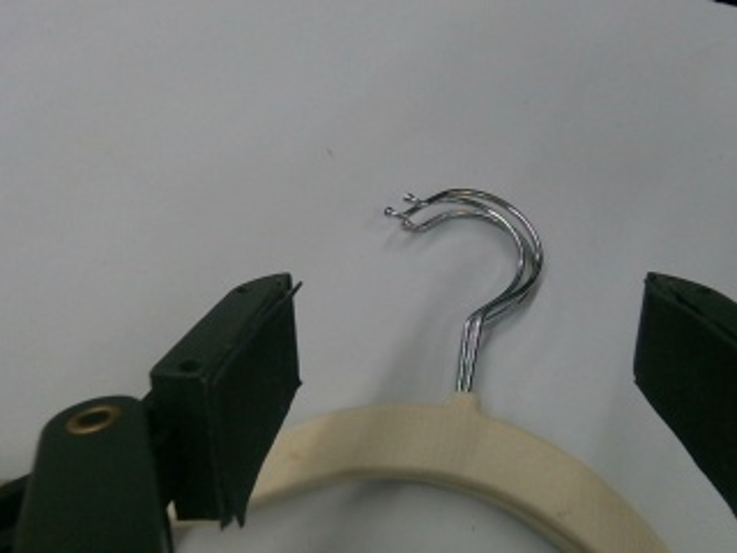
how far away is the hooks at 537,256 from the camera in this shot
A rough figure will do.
18cm.

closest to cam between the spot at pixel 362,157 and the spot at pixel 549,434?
The spot at pixel 549,434.

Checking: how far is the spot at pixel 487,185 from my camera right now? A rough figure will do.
20cm.

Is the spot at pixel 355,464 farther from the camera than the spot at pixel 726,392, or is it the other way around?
The spot at pixel 355,464.

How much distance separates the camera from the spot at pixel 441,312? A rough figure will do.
17cm.

